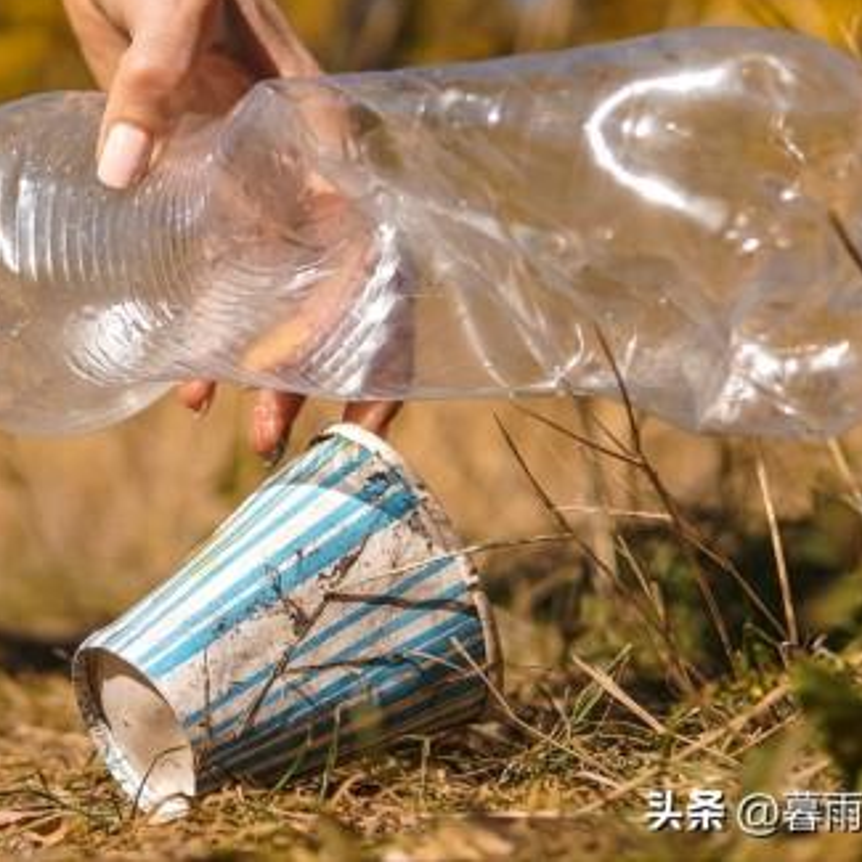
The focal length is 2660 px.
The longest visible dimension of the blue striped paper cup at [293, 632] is 10.4cm.
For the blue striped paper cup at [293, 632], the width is 6.6cm.
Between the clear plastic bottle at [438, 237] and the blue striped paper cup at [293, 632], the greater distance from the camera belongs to the clear plastic bottle.
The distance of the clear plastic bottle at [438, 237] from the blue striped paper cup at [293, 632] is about 15.8cm.
